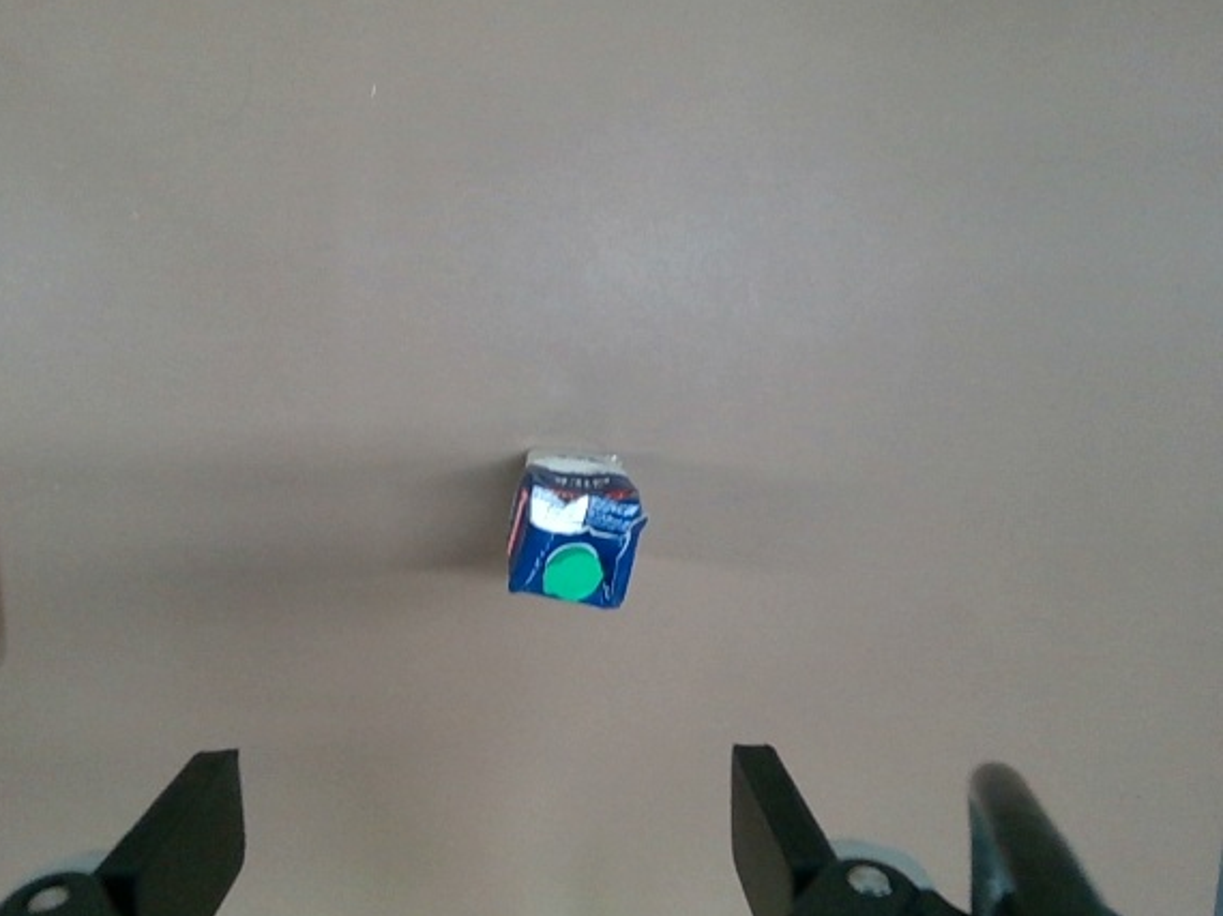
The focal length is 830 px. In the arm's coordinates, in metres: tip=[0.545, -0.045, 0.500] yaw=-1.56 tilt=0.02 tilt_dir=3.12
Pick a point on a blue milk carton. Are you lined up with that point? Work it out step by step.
Blue milk carton: pixel (576, 509)
Where the gripper would land: (522, 449)
Gap right in the picture ~ 0.034 m
Gap up in the picture ~ -0.013 m
Picture right, in the arm's axes = (cos(yaw), sin(yaw)) = (cos(-1.56), sin(-1.56)) = (0.011, -1.000)
Picture up, in the arm's axes = (-sin(yaw), cos(yaw)) = (1.000, 0.011)
Move = gap right * picture right + gap up * picture up = 0.034 * (0.011, -1.000) + (-0.013) * (1.000, 0.011) = (-0.013, -0.034) m
Goal = tip + move = (0.545, -0.045) + (-0.013, -0.034) = (0.532, -0.079) m
Distance to move = sqrt((-0.013)**2 + (-0.034)**2) = 0.036 m
Lined up (within 0.02 m)? 0.036 >= 0.02, so no
